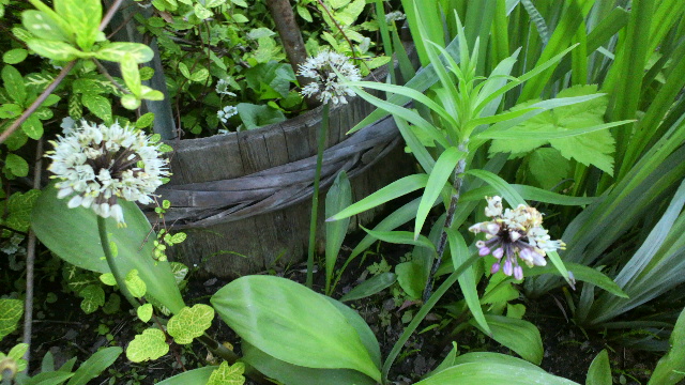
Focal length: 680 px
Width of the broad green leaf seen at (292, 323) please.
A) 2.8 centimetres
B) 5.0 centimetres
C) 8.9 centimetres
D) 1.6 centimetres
B)
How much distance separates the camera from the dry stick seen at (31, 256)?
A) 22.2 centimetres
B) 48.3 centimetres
B)
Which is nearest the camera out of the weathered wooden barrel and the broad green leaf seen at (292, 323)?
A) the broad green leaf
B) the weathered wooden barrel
A)
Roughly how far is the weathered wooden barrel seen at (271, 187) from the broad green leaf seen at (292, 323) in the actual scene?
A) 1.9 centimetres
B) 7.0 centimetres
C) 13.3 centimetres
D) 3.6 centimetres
C)
